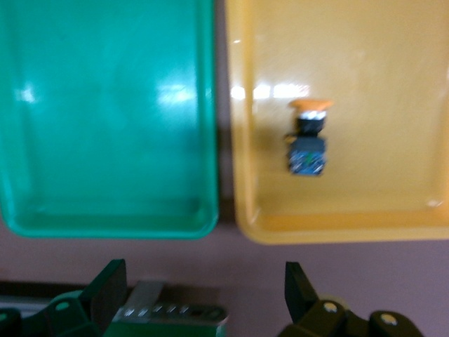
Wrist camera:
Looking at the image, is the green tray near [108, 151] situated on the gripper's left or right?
left
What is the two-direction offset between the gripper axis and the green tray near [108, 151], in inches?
5.0 to the left; 2.5 up
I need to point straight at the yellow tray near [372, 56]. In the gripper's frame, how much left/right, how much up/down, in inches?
6.5 to the right; 6.5 up
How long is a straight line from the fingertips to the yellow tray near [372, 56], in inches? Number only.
10.7
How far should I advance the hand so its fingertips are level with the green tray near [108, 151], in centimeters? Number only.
16.5
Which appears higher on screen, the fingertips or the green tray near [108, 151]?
the green tray near [108, 151]
